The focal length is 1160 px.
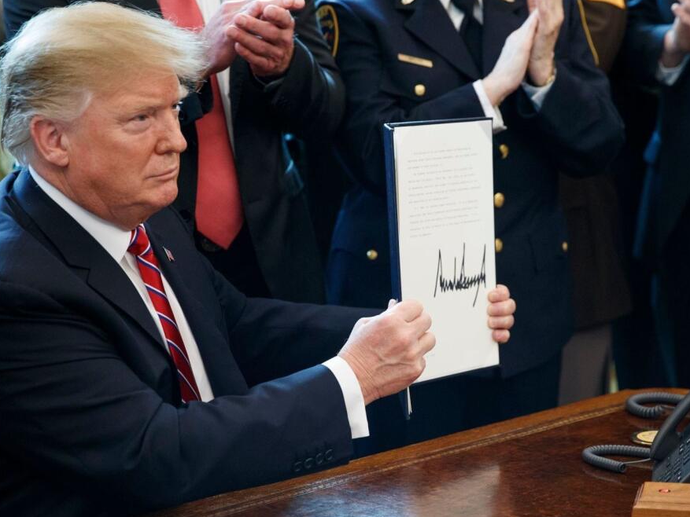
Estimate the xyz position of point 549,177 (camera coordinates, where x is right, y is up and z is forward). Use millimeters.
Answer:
(486, 194, 2752)

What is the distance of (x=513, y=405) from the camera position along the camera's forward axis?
8.85 feet

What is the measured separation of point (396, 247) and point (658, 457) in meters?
0.55

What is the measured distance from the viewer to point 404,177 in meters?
1.88

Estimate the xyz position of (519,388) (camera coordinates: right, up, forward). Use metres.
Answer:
(0.41, -0.30, 2.70)

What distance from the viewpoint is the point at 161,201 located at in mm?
1902

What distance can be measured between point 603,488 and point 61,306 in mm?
880

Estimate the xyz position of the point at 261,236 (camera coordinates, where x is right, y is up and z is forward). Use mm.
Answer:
(-186, 48, 2585)

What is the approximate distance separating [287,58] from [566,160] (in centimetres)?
71

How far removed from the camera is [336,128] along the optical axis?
103 inches

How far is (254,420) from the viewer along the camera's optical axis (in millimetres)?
1753

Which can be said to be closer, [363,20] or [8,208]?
[8,208]

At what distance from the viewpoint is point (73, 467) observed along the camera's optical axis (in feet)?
5.42

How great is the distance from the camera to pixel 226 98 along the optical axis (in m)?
2.60

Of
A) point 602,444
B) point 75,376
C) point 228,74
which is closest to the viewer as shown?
point 75,376

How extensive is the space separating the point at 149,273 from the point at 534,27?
111cm

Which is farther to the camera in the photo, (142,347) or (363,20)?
(363,20)

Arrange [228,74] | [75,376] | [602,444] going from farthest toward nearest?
[228,74] → [602,444] → [75,376]

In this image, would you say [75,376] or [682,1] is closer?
[75,376]

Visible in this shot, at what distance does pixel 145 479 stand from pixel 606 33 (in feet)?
6.87

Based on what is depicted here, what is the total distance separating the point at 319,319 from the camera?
2.27 meters

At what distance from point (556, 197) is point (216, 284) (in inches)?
37.1

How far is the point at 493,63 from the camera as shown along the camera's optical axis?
2.65 meters
